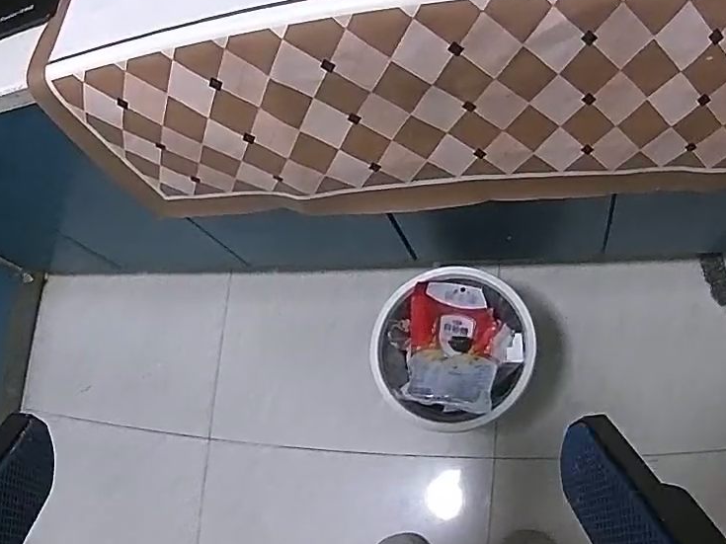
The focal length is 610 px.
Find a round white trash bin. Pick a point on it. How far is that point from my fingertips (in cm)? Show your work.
Where the fingertips would meet: at (313, 414), depth ≈ 12.9 cm
Round white trash bin: at (522, 363), depth ≈ 84.5 cm
Ahead = object depth - fingertip depth = 84.5 - 12.9 = 71.6 cm
Right of the fingertips ≈ 31.1 cm
Down from the fingertips ≈ 13.5 cm
Total distance = √(ahead² + right² + down²) = √(71.6² + 31.1² + 13.5²) = 79.2 cm
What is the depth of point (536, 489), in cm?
97.5
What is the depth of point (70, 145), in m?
0.793
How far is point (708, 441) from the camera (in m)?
0.880
